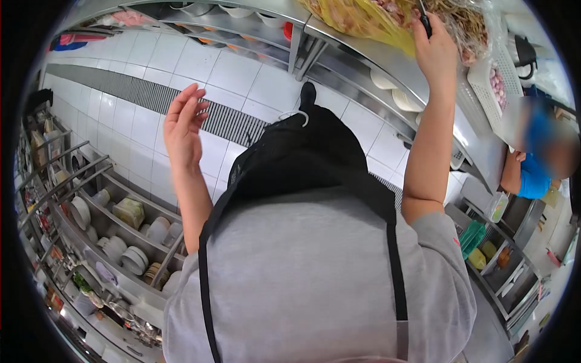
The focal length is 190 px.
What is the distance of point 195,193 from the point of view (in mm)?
264

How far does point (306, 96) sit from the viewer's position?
41.02 inches

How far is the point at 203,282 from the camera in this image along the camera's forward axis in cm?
13.5

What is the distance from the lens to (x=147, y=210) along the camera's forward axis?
1028 mm

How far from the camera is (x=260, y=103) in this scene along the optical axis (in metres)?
1.077

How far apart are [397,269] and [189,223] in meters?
0.304

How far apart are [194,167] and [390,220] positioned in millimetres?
273

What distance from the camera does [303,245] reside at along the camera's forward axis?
16.3cm

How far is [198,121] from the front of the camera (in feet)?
0.865

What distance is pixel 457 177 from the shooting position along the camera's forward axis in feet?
4.657

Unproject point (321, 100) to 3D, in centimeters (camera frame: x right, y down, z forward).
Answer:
(13.5, -48.9, 107.7)

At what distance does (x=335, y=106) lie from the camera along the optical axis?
3.606ft

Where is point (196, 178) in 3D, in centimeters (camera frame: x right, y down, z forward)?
(-16.4, -0.2, 26.6)

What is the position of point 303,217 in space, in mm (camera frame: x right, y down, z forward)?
(3, 38, 184)
